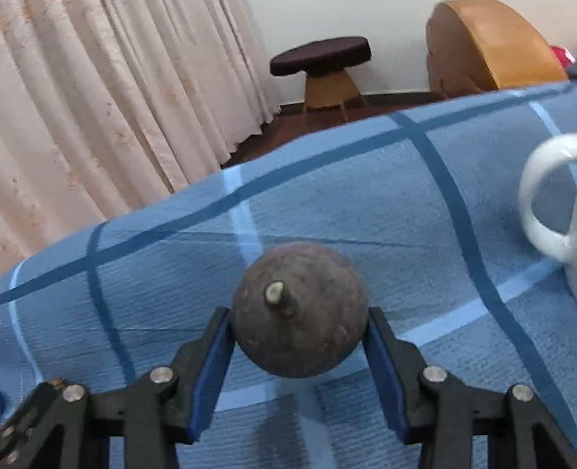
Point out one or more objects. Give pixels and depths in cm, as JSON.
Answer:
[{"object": "round dark purple fruit", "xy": [301, 311], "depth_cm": 9.0}]

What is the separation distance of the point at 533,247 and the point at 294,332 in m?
0.148

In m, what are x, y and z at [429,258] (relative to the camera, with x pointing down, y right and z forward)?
(0.012, 0.072, 0.147)

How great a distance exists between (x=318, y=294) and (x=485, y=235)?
110mm

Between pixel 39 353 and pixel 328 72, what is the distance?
5.986 ft

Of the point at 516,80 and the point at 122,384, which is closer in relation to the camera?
the point at 122,384

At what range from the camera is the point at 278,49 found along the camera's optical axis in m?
2.048

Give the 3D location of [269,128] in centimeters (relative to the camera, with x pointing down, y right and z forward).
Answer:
(-76.9, -13.8, 216.2)

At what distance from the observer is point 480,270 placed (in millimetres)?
143

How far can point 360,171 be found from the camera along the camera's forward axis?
15.6cm

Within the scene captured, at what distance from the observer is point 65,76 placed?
0.844 meters

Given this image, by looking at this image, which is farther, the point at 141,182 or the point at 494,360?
the point at 141,182

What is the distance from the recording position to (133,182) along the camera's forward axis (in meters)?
1.201

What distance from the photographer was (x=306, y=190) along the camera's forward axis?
0.518 feet

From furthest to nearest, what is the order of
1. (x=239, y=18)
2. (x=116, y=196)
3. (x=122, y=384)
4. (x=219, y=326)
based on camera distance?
1. (x=239, y=18)
2. (x=116, y=196)
3. (x=122, y=384)
4. (x=219, y=326)

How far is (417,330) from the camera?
138 millimetres

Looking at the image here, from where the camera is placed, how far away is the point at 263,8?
1823mm

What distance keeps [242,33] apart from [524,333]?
223.2cm
